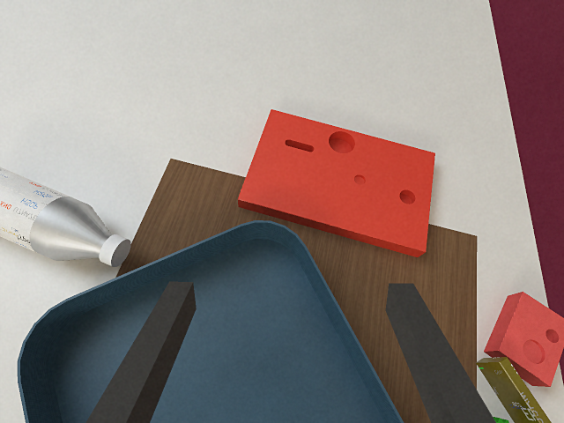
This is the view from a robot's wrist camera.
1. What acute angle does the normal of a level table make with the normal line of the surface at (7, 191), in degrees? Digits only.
11
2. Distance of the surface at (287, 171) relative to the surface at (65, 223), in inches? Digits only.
9
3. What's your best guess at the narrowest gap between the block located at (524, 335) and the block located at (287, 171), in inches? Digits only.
4
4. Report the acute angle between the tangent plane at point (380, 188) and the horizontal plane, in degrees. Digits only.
0
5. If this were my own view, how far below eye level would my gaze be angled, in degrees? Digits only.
65
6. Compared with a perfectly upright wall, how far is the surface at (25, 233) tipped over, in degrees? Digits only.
48
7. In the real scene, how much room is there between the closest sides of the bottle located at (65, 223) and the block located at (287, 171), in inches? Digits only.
5
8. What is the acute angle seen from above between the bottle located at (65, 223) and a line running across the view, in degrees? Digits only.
22
